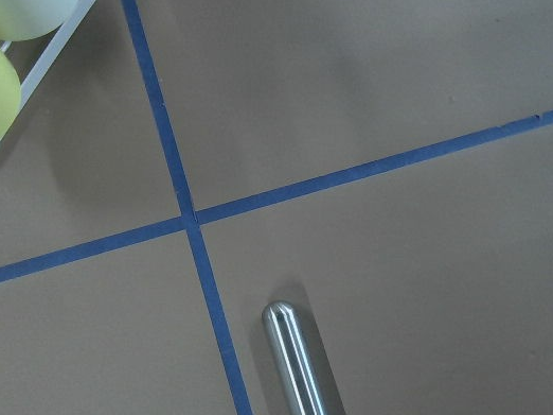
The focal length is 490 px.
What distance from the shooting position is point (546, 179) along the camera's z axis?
35.7 cm

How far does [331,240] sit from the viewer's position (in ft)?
1.13

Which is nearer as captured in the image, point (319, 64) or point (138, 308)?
point (138, 308)

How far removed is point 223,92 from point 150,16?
75mm

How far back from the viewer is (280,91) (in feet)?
1.16

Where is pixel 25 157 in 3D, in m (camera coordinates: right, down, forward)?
(-0.171, -0.034, 0.342)

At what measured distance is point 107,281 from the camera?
33.5cm

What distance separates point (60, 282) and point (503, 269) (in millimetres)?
308

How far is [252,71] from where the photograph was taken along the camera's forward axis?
35.6 centimetres

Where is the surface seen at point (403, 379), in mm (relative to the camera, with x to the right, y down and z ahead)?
(88, 119, 337)

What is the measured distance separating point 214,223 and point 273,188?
48 millimetres

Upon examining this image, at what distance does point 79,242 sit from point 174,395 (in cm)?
12.1

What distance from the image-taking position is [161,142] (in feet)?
1.14

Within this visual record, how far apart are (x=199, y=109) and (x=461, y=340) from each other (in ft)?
0.80

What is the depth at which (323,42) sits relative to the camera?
36.0 centimetres

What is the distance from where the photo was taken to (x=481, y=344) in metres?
0.34

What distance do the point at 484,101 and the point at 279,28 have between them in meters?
0.16

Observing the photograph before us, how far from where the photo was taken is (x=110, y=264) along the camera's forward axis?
0.34 meters

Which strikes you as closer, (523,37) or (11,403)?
(11,403)

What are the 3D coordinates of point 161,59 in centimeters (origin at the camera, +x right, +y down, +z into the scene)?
(-8.1, -10.4, 35.3)

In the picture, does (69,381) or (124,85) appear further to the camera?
(124,85)
